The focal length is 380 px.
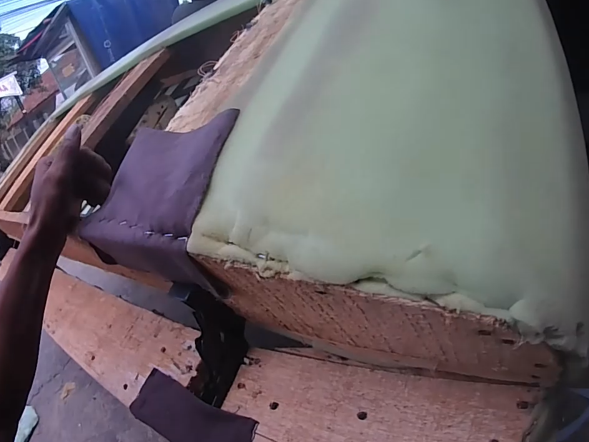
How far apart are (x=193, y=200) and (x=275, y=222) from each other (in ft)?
0.23

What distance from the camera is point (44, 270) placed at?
34.2 centimetres

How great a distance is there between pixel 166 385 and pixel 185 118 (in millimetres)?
290

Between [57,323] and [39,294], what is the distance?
292 millimetres

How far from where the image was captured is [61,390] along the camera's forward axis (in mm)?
1186

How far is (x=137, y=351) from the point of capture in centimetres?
43.1

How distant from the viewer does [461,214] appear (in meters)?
0.18

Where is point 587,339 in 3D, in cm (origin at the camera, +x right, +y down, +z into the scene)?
(15.5, 6.1, 15.0)

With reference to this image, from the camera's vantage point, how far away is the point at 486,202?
175 mm

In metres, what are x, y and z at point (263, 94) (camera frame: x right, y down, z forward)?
(-0.023, -0.100, 0.291)

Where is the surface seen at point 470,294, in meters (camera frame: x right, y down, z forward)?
(0.083, 0.034, 0.164)

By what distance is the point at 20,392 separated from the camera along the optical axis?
0.30m

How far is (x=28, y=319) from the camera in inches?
12.68

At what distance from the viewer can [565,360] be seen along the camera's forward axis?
0.526ft

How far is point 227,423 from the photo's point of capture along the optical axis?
310 millimetres

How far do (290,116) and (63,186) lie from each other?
9.99 inches

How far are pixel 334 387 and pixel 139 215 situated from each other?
0.21 m
